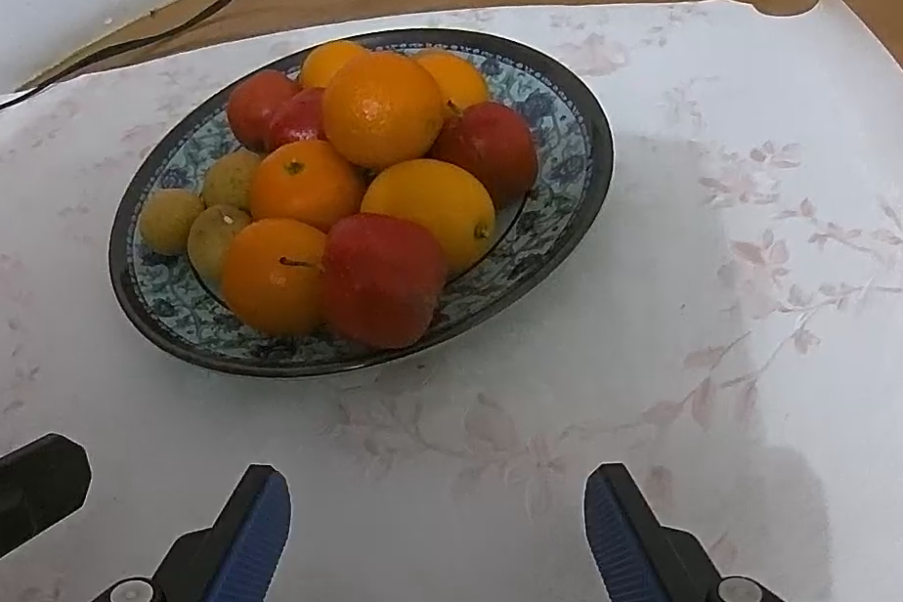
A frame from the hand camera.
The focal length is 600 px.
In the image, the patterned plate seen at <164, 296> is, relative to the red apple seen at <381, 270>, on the left.
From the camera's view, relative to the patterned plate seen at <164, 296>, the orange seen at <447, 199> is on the right.
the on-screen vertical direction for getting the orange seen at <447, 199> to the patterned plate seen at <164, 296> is down
